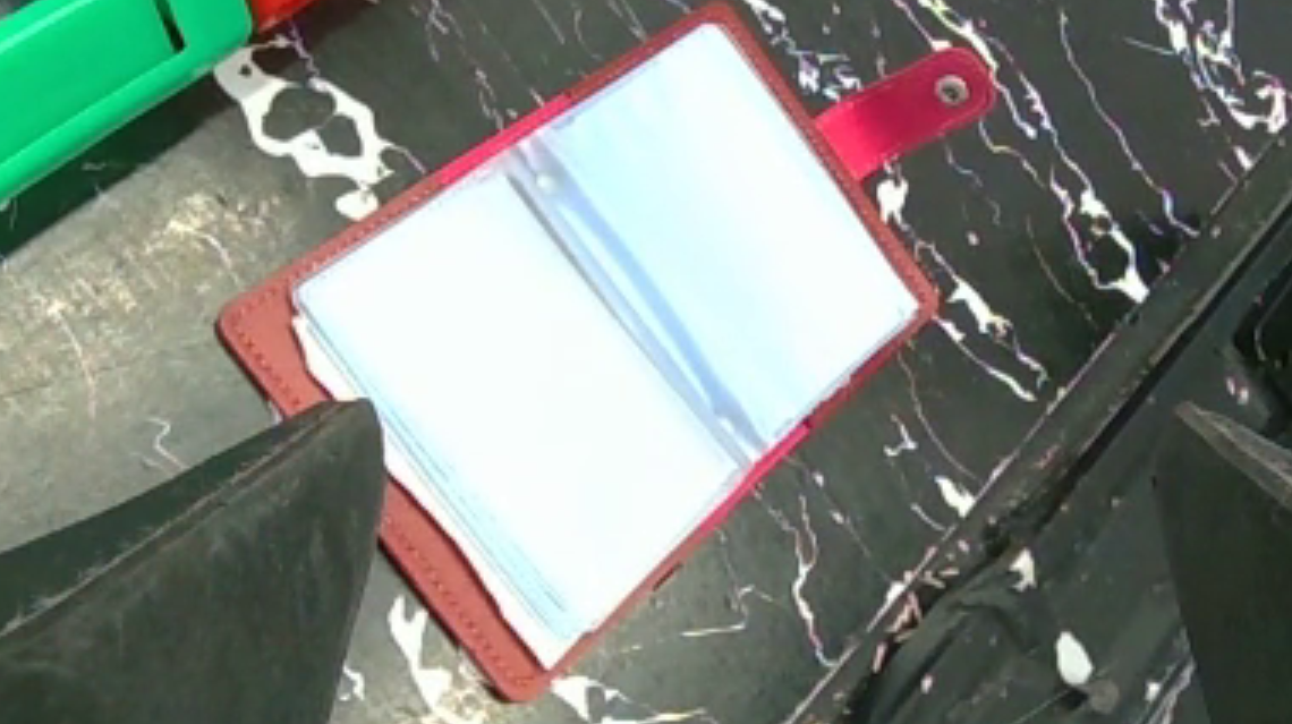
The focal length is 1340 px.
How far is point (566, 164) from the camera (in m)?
0.315
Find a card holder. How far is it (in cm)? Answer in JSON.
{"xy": [933, 103], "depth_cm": 38.8}
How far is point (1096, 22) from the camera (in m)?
0.449
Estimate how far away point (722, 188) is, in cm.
33.7
